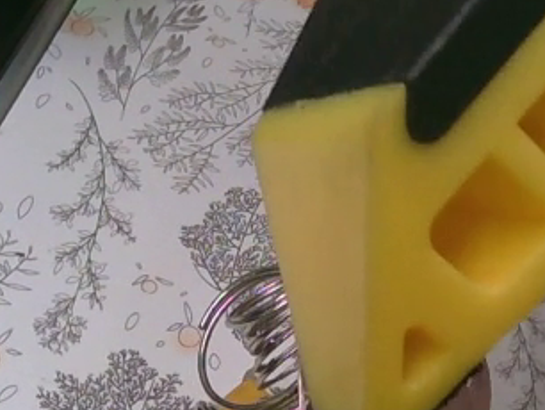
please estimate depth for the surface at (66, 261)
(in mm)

270 mm

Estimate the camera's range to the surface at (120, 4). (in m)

0.358 m

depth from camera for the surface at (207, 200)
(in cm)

30.7 cm

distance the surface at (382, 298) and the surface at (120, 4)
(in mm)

325 mm

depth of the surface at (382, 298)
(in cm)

6.4 cm

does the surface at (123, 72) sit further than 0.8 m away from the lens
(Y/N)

N

